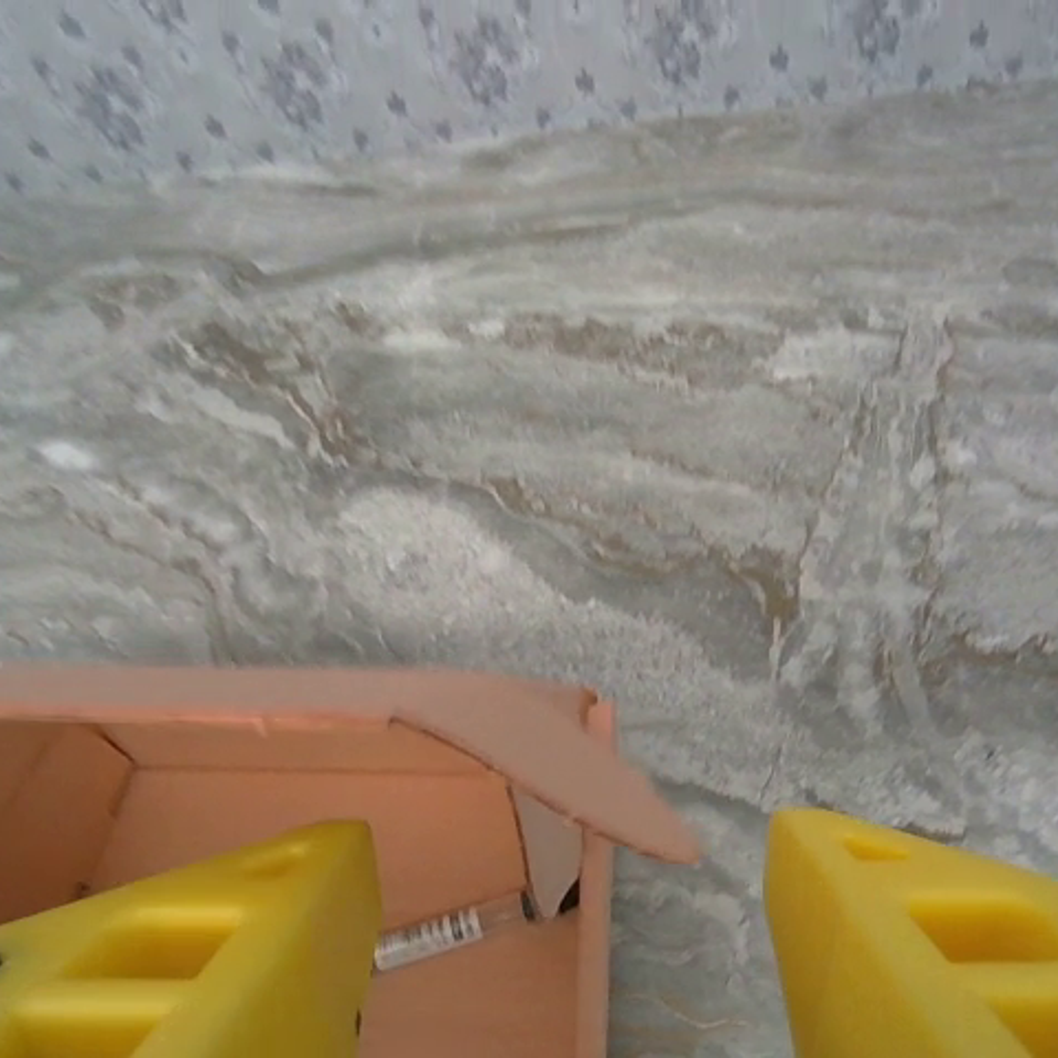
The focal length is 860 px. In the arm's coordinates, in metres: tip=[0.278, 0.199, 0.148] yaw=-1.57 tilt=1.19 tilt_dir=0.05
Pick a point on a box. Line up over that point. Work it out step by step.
Box: at (89, 781)
Where the gripper would land: (570, 855)
Gap right in the image ≈ -0.147 m
Gap up in the image ≈ 0.073 m
Image right, in the arm's axes = (cos(yaw), sin(yaw)) = (cos(-1.57), sin(-1.57)) = (0.001, -1.000)
Image up, in the arm's axes = (-sin(yaw), cos(yaw)) = (1.000, 0.001)
Move = gap right × image right + gap up × image up = -0.147 × (0.001, -1.000) + 0.073 × (1.000, 0.001) = (0.073, 0.147) m
New position = tip + move = (0.278, 0.199) + (0.073, 0.147) = (0.351, 0.346) m
Length of the move = √(0.073² + 0.147²) = 0.164 m
Lined up already (within 0.02 m)? 0.164 ≥ 0.02, so no
